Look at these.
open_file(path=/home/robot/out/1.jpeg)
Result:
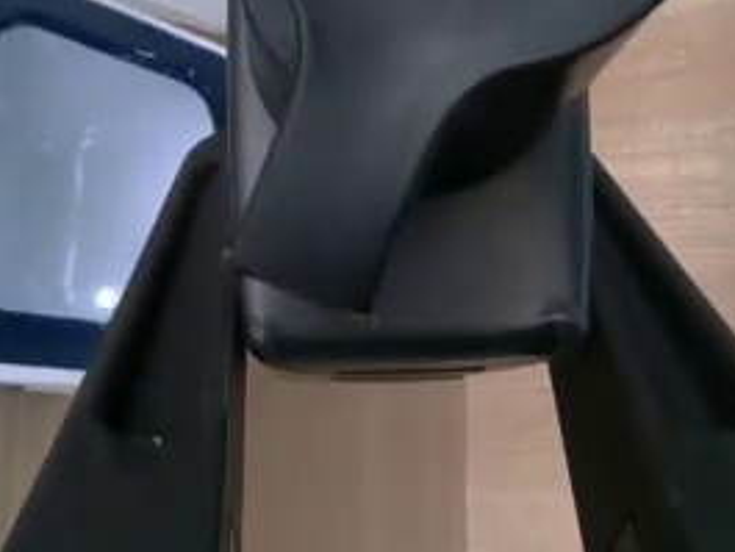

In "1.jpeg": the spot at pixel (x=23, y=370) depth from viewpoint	18cm
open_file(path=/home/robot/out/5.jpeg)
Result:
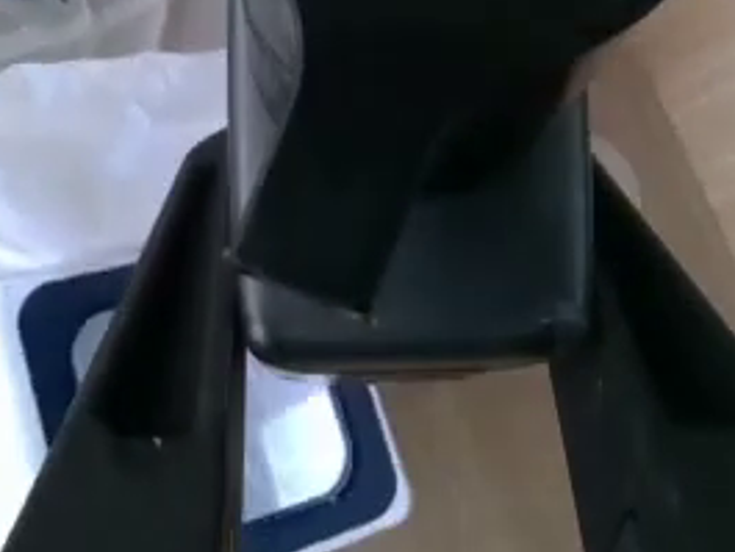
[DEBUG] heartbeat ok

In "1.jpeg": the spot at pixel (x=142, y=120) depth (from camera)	22cm
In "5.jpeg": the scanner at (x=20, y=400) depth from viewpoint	22cm
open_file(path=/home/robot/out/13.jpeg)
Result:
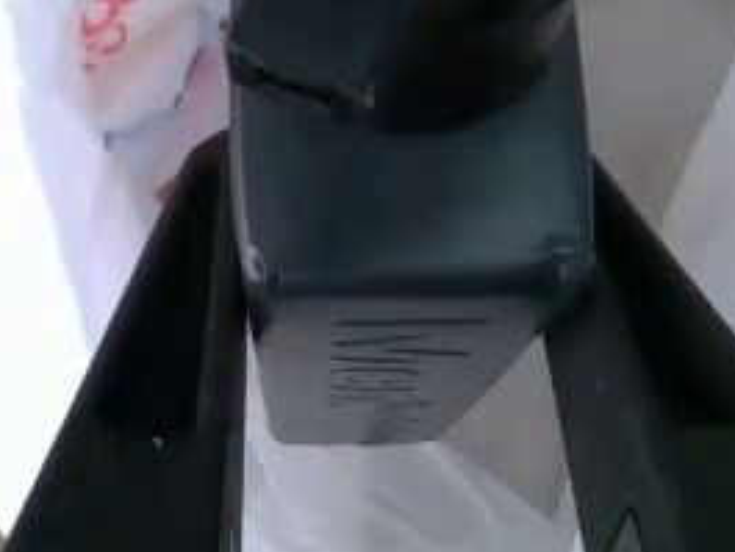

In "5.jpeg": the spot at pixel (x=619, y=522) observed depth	9cm
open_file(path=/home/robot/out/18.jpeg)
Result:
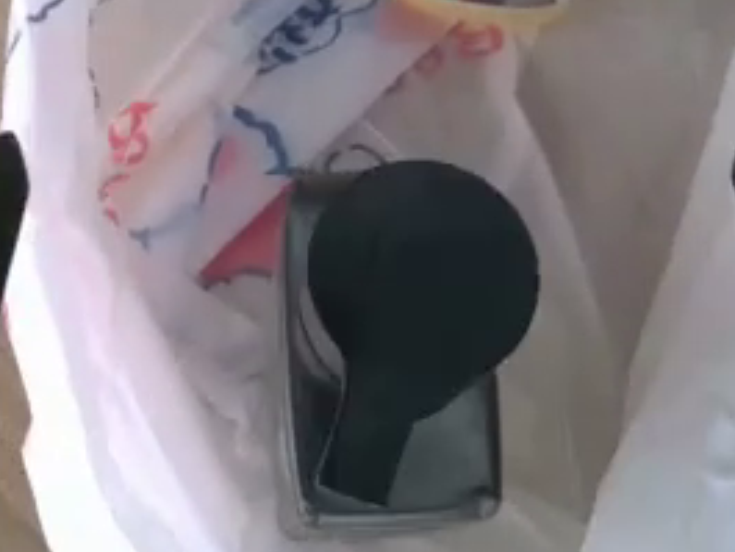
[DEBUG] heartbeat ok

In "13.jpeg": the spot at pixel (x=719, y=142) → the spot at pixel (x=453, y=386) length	10cm
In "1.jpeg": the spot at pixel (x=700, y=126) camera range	48cm
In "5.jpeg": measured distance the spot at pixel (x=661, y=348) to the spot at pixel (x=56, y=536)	6cm
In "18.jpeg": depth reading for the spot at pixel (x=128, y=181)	24cm
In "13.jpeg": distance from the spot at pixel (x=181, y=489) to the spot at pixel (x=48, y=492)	1cm
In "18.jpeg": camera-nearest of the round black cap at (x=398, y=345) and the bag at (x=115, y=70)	the round black cap
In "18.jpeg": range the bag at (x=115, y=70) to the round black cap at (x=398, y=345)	15cm
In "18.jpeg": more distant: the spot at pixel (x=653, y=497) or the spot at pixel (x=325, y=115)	the spot at pixel (x=325, y=115)
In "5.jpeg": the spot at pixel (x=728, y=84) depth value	48cm
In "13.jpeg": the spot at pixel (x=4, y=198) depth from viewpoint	14cm
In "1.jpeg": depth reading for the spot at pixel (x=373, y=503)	43cm
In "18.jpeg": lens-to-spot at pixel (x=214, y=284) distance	25cm
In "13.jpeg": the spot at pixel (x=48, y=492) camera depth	8cm
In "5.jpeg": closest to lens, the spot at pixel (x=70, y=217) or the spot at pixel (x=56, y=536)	the spot at pixel (x=56, y=536)
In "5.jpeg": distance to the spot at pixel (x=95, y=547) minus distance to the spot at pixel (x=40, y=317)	-16cm
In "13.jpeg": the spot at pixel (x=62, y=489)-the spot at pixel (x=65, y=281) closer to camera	the spot at pixel (x=62, y=489)
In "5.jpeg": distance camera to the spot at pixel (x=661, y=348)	9cm
